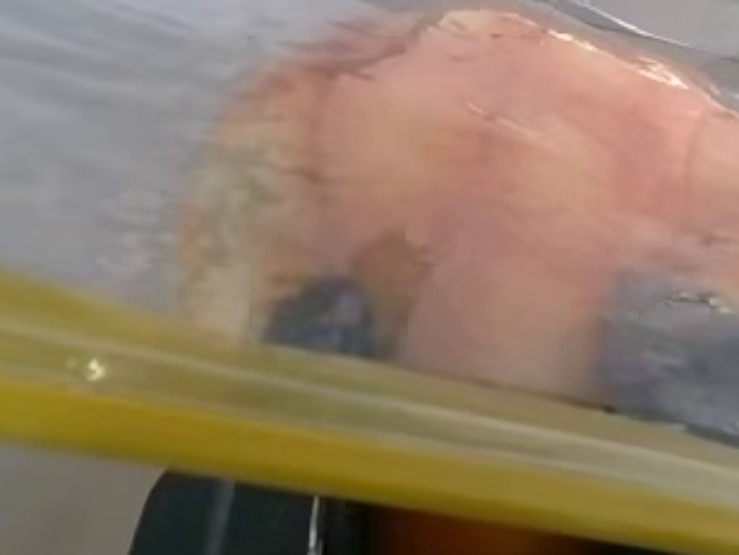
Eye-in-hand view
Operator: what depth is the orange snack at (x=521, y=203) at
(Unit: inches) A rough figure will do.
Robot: Around 3in.
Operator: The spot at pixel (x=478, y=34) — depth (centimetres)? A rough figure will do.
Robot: Around 10cm.
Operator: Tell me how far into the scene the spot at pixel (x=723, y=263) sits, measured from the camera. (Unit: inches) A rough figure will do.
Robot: Around 3in.
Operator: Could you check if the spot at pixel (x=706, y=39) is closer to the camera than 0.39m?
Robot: Yes.
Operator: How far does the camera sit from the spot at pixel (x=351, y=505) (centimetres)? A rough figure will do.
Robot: Around 7cm.
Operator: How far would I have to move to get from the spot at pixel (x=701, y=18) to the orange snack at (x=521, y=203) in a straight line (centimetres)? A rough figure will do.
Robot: Around 20cm.
